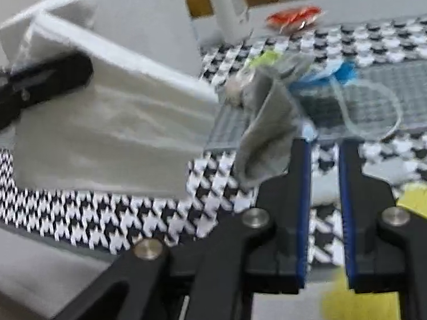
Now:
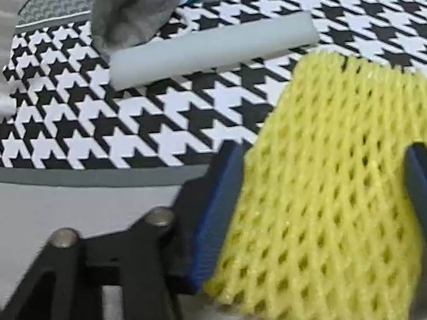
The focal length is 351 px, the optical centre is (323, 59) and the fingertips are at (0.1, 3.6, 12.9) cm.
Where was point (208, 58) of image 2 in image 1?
[328, 195]
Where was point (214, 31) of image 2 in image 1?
[331, 173]
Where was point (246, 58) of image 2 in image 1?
[356, 194]
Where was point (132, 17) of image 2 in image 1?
[266, 159]
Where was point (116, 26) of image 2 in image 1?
[253, 165]
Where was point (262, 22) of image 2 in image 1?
[367, 166]
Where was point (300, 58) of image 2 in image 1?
[395, 196]
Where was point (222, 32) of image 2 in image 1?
[337, 173]
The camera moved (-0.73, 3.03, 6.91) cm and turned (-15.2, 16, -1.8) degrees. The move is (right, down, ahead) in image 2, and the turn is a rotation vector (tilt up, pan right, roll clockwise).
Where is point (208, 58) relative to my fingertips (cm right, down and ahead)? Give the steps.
Same point in image 1: (328, 195)
Lens distortion: too large to triangulate
Depth ≈ 16.4 cm
Right of the camera ≈ -5.6 cm
Down from the camera ≈ 0.0 cm
From the fingertips = (right, down, depth) - fingertips = (-5.6, 0.0, 16.4) - (0.1, 3.6, 12.9) = (-5.7, -3.6, 3.5) cm
Between the fingers? no
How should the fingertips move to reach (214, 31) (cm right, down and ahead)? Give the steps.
Same point in image 1: (331, 173)
Lens distortion: too large to triangulate
Depth ≈ 17.1 cm
Right of the camera ≈ -5.5 cm
Down from the camera ≈ -1.4 cm
From the fingertips = (right, down, depth) - fingertips = (-5.5, -1.4, 17.1) - (0.1, 3.6, 12.9) = (-5.6, -5.0, 4.2) cm
Between the fingers? no
